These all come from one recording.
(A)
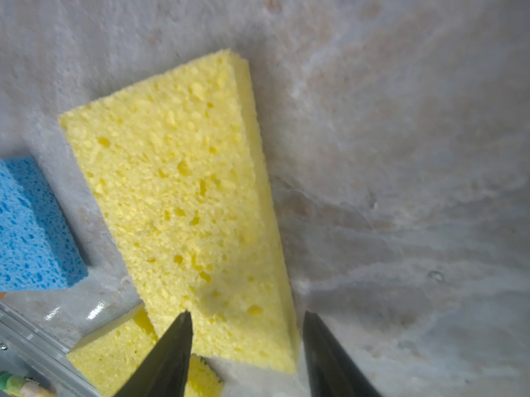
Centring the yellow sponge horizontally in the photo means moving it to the right.
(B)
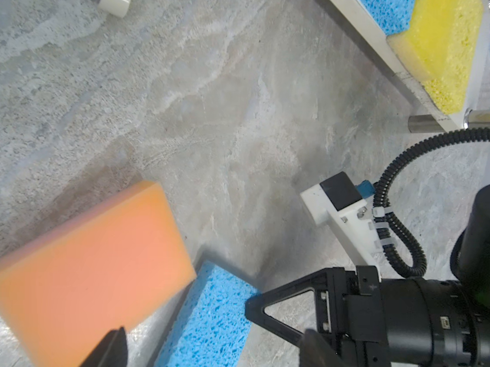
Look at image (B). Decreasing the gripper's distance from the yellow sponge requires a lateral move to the right.
